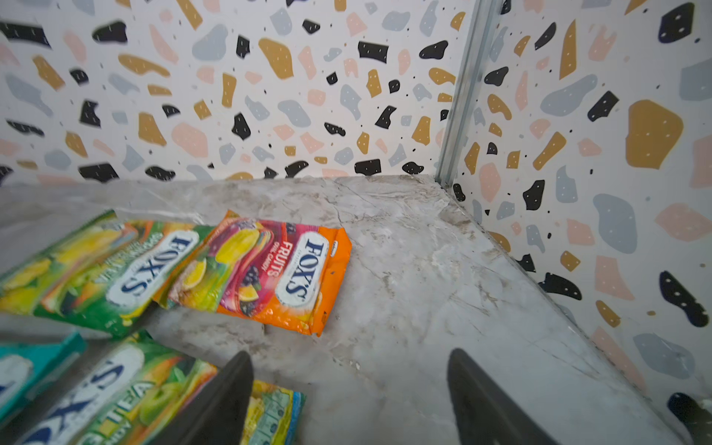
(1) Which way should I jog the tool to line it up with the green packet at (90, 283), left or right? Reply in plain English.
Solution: To line up with the green packet at (90, 283), the gripper must shift left.
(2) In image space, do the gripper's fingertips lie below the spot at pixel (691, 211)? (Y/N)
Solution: Y.
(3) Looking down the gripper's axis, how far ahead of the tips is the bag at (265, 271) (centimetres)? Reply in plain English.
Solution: Moving straight along its axis, the tool tip reaches the level of the bag at (265, 271) after 13.5 centimetres.
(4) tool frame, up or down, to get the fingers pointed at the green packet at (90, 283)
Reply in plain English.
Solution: For pointing at the green packet at (90, 283), the required vertical shift in the gripper's frame is down.
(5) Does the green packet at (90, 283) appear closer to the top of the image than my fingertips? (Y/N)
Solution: Y.
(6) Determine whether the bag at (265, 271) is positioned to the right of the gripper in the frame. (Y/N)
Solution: N
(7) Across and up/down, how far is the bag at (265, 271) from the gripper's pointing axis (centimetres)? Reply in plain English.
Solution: To center the bag at (265, 271) on the tool axis, the gripper moves 8.0 centimetres to the left and 6.2 centimetres down.
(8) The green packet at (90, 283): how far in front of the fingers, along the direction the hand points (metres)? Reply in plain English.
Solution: For the fingertips to be even with the green packet at (90, 283), the arm must advance 0.113 metres.
